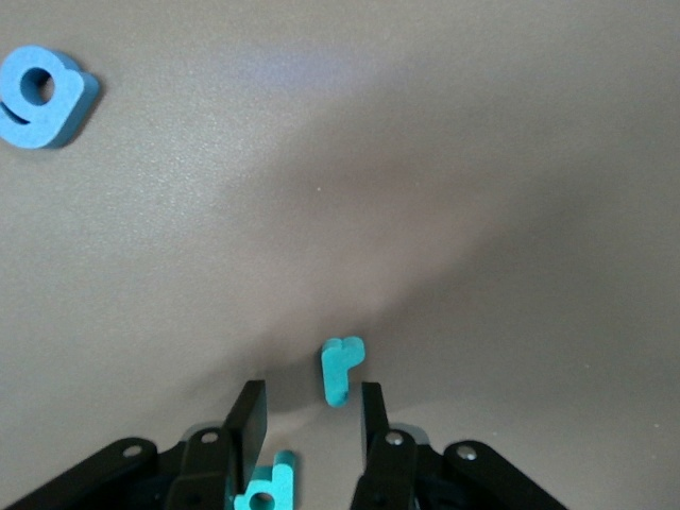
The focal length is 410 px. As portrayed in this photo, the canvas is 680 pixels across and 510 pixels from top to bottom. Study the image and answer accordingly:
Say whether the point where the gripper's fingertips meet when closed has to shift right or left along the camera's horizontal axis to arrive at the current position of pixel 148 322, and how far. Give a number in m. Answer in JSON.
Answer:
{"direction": "left", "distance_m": 0.064}

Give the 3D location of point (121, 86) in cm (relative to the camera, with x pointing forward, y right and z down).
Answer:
(13.9, -7.5, -5.8)

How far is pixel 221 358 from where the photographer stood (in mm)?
162

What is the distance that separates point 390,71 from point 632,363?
149mm

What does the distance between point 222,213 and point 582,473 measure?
186 mm

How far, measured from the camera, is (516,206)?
0.150 metres

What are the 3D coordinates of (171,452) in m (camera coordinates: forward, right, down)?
(0.119, -0.050, 0.057)

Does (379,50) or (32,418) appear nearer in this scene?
(379,50)

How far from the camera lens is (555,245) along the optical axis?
15.3cm

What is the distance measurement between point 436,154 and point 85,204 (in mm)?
127

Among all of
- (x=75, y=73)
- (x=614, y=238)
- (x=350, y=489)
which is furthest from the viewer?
(x=350, y=489)

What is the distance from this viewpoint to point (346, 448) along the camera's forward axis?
17.2cm

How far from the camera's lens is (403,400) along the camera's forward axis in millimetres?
167

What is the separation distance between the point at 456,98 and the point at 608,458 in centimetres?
16.4

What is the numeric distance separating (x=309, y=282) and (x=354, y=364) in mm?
36

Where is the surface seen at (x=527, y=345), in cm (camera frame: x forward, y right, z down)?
(16.2, 7.3, 3.5)

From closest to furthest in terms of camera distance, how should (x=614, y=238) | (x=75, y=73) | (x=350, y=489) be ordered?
(x=75, y=73)
(x=614, y=238)
(x=350, y=489)

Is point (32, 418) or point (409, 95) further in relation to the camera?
point (32, 418)

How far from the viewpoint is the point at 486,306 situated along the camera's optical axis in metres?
0.158

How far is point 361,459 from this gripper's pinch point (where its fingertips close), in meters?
0.034

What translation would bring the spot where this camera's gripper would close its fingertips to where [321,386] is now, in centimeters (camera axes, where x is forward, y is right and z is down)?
(0.1, 0.2, -0.8)

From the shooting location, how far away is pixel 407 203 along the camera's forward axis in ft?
0.488

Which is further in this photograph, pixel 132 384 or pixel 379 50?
pixel 132 384

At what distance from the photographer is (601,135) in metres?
0.144

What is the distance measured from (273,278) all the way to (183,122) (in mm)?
63

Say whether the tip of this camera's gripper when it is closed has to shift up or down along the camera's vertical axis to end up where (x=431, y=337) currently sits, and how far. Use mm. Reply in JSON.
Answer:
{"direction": "up", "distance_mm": 28}

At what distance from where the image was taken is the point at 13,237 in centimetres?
15.0
